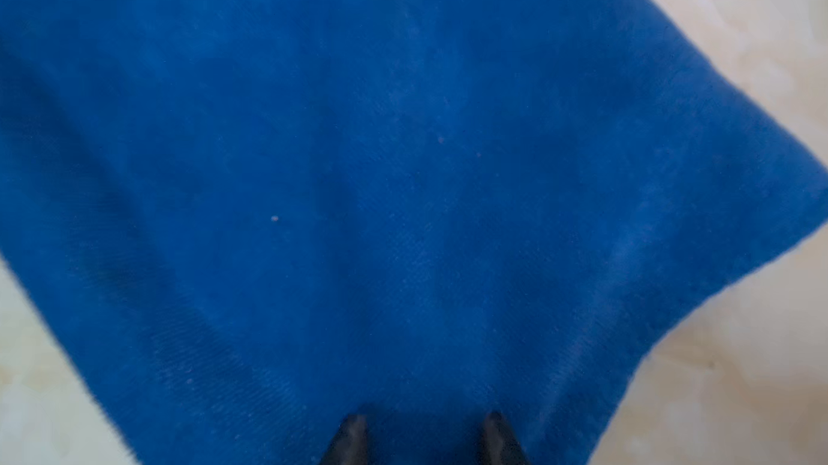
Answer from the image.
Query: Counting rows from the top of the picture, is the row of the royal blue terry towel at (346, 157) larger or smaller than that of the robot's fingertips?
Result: smaller
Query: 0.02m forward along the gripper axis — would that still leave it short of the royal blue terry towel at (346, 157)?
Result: yes
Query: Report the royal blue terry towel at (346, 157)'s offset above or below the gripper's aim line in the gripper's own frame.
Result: up: 0.050m
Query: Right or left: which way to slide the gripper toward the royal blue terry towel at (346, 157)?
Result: left
